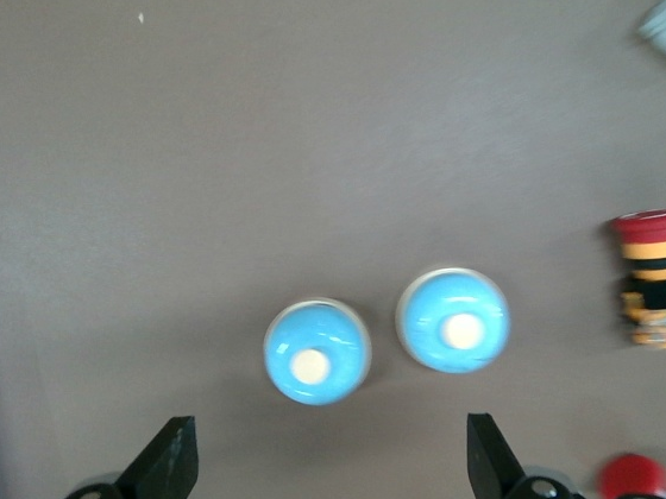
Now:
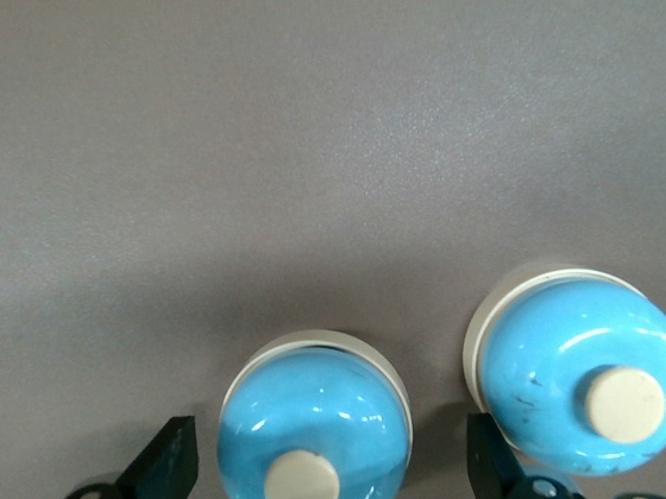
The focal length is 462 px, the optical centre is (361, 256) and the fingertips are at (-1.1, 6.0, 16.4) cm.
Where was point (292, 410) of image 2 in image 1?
[306, 333]
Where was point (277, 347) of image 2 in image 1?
[298, 304]
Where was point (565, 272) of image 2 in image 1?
[447, 270]
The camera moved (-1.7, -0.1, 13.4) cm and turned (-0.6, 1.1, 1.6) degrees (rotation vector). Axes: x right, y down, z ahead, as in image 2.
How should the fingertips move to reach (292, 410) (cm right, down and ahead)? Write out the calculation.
In image 1: (306, 333)
Lens distortion: small
Without the rotation = (306, 333) rotated by (0.6, -1.1, -1.6) degrees = (299, 330)
Disparity in y = 330 - 410 = -80 px
Pixels from centre = 330 - 256 = 74 px
Depth = (focal length * move down - pixels from centre * move ahead) / disparity = (462 * (-0.1) - 74 * 13.4) / (-80) = (-46.2 - 991.6) / (-80) = -1037.8 / (-80) = 13.0 cm
Right of the camera = (x - centre x) * depth / focal length = (292 - 361) * 13.0 / 462 = -1.9 cm
Down from the camera = (y - centre y) * depth / focal length = (410 - 256) * 13.0 / 462 = 4.3 cm
From the fingertips = (right, down, depth) - fingertips = (-1.9, 4.3, 13.0) - (-1.1, 6.0, 16.4) = (-0.8, -1.7, -3.4) cm
Between the fingers? no
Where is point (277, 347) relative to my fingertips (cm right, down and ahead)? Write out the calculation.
In image 1: (298, 304)
Lens distortion: small
Without the rotation = (298, 304) rotated by (0.6, -1.1, -1.6) degrees = (290, 301)
Disparity in y = 301 - 347 = -46 px
Pixels from centre = 301 - 256 = 45 px
Depth = (focal length * move down - pixels from centre * move ahead) / disparity = (462 * (-0.1) - 45 * 13.4) / (-46) = (-46.2 - 603) / (-46) = -649.2 / (-46) = 14.1 cm
Right of the camera = (x - centre x) * depth / focal length = (277 - 361) * 14.1 / 462 = -2.6 cm
Down from the camera = (y - centre y) * depth / focal length = (347 - 256) * 14.1 / 462 = 2.8 cm
From the fingertips = (right, down, depth) - fingertips = (-2.6, 2.8, 14.1) - (-1.1, 6.0, 16.4) = (-1.5, -3.2, -2.3) cm
Between the fingers? no
